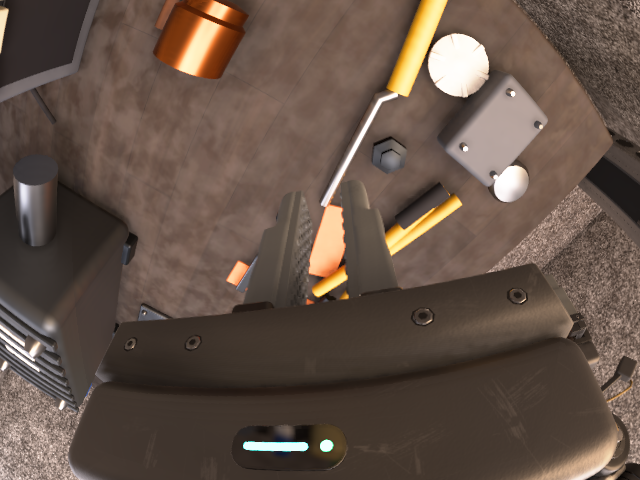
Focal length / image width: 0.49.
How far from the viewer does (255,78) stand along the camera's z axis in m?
0.355

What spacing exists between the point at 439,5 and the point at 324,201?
0.298m

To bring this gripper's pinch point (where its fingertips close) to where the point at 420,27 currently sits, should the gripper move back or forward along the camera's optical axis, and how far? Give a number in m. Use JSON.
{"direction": "forward", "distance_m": 0.131}

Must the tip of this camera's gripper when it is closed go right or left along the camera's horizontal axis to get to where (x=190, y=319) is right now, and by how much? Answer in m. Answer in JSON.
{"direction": "left", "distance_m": 0.035}

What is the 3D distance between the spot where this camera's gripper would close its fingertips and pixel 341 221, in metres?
0.319

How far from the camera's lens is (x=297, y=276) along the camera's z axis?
10.7 cm

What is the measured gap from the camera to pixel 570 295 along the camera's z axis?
1.273m

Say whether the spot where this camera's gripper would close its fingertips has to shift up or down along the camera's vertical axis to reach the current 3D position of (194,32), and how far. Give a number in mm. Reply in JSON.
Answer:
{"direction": "up", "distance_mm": 187}

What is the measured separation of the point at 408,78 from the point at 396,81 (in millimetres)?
15

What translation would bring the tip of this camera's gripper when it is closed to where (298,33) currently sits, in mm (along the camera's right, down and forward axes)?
(-28, -228, 167)

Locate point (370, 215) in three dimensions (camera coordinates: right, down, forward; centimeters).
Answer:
(1.9, -0.9, 11.5)

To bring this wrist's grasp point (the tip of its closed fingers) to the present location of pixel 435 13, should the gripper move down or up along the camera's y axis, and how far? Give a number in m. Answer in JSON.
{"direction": "up", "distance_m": 0.233}

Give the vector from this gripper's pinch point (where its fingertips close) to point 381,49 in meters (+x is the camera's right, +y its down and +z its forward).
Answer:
(0.070, -0.210, 0.173)

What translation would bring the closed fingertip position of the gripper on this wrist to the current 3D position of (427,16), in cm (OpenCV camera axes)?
(11.6, -22.9, 12.1)

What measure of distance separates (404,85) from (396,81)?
0.010 metres

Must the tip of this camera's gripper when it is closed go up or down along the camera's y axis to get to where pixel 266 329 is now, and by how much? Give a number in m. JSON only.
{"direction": "down", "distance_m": 0.037}

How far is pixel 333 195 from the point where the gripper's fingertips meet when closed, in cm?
28.6

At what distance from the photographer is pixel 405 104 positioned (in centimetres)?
36.4

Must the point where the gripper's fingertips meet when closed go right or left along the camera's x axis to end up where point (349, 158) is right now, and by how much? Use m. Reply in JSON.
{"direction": "right", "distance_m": 0.035}

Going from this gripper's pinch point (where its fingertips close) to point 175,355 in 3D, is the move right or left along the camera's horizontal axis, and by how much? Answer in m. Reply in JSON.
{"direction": "left", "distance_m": 0.036}
